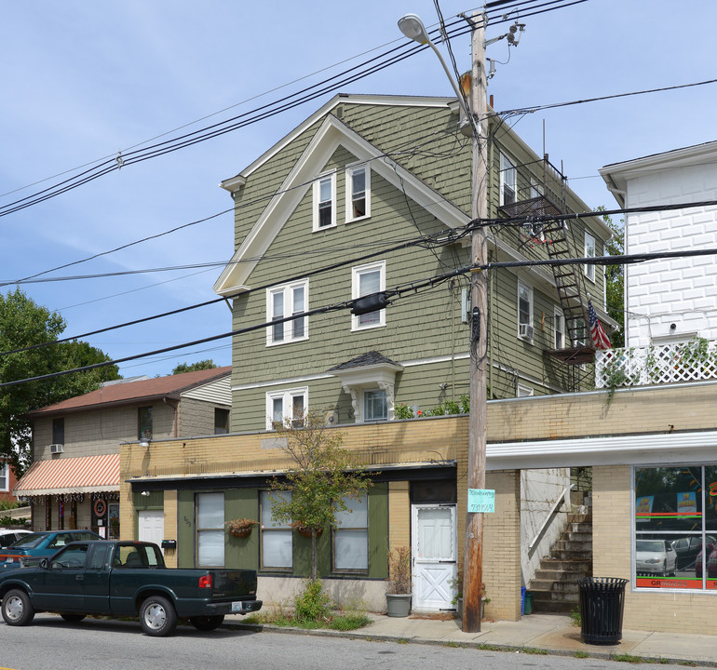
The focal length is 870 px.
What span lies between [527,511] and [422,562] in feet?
8.59

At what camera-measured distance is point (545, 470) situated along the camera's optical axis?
20.1 meters

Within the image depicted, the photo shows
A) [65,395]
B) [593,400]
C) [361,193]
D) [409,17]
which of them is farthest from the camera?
[65,395]

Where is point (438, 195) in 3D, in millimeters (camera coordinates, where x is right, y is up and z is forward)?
(2033, 3554, 22125)

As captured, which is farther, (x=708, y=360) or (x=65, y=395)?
(x=65, y=395)

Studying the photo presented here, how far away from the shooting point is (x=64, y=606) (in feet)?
53.0

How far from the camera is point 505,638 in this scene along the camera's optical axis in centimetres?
1448

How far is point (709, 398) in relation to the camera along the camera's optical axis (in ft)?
49.0

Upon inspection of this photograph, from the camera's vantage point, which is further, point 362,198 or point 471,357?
point 362,198

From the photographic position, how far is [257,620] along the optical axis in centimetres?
1669

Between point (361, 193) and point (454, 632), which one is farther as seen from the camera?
point (361, 193)

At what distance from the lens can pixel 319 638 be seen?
15.4 m

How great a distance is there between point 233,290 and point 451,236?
8812 mm

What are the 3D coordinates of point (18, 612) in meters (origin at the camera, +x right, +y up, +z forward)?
(-6.49, -5.30, 16.53)

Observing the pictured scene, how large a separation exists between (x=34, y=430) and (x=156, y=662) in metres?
24.7

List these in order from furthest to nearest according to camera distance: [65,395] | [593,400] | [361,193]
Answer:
[65,395], [361,193], [593,400]

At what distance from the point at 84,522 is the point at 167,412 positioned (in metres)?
5.70

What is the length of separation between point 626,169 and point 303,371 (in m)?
10.2

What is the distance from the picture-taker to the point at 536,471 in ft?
63.8

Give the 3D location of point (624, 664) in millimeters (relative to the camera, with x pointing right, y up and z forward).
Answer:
(3844, -4773, 12531)

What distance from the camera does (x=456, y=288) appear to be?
22.0 m

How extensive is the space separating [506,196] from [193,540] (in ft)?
39.9

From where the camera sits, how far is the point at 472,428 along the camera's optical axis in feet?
49.9
